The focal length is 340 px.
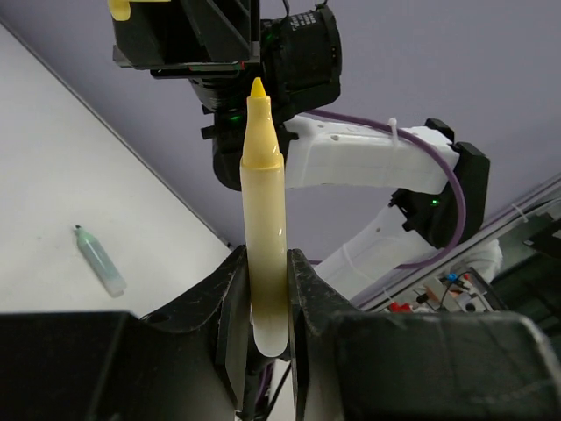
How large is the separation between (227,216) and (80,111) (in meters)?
0.345

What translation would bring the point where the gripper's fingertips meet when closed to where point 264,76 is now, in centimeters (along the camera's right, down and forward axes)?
(-0.9, -12.7, 12.3)

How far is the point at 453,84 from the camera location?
630 mm

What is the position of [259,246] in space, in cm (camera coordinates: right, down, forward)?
(-0.8, 1.1, 11.9)

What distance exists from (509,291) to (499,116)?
2.553m

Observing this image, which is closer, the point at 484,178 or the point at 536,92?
the point at 484,178

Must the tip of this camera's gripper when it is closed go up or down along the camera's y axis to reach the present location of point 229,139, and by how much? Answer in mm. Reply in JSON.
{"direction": "up", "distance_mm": 78}

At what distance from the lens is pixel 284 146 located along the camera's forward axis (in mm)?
298

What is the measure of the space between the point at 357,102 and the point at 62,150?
1.659 ft

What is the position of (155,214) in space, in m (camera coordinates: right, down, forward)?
(-0.224, -0.002, 0.602)

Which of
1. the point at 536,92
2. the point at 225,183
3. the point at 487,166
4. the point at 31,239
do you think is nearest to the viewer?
the point at 225,183

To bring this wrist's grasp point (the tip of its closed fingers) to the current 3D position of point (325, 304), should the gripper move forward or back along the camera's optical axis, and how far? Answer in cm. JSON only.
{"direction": "back", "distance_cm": 6.6}

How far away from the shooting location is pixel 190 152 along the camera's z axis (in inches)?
28.32

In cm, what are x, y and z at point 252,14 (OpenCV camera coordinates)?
(-1.7, -11.3, 19.1)

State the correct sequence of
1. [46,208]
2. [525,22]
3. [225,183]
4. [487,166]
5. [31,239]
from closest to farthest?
[225,183], [487,166], [31,239], [46,208], [525,22]

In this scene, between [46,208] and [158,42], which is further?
[46,208]

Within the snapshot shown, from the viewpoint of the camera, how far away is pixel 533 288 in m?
2.611

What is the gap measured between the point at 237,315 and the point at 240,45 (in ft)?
0.454

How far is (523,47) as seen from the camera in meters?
0.599

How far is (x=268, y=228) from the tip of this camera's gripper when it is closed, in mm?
35

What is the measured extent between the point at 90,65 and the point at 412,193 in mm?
646

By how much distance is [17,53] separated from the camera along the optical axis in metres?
0.569

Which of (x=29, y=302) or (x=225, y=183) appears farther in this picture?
(x=29, y=302)

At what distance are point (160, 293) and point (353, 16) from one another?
1.825 feet

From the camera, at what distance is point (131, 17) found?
0.144 metres

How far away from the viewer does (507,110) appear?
0.644 metres

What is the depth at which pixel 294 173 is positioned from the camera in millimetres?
315
